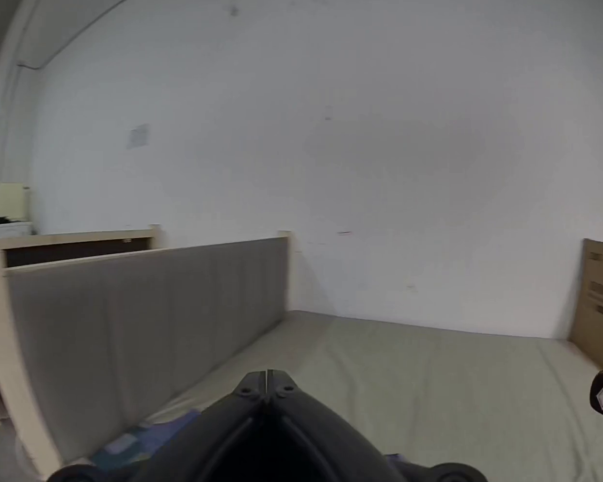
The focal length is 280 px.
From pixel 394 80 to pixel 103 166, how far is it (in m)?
2.082

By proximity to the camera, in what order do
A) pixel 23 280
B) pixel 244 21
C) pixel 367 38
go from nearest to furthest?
pixel 23 280
pixel 367 38
pixel 244 21

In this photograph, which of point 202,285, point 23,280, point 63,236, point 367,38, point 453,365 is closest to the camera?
point 23,280

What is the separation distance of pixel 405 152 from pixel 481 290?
69.6 cm

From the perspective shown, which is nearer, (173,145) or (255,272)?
(255,272)

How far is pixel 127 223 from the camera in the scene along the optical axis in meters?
1.669

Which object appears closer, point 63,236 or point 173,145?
point 63,236

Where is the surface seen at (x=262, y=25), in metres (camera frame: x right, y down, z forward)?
(-0.180, -1.281, 1.306)

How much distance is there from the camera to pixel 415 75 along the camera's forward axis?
3.617 ft

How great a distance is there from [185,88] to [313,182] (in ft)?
3.458

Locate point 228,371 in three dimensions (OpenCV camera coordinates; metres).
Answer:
(-0.199, 0.365, 0.694)

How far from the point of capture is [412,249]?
1167mm

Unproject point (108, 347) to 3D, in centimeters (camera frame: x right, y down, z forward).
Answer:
(-32.9, 18.2, 37.1)

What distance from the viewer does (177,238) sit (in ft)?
5.045

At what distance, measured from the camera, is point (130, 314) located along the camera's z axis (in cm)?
42.3

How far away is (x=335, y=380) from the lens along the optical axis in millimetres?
691

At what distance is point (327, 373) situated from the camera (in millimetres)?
729

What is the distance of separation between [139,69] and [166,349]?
2.119 metres

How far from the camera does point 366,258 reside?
1231mm

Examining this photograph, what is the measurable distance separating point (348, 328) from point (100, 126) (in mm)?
2356

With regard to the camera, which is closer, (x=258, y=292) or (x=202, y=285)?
(x=202, y=285)

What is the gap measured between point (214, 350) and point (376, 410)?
0.453 metres

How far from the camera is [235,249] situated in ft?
2.600
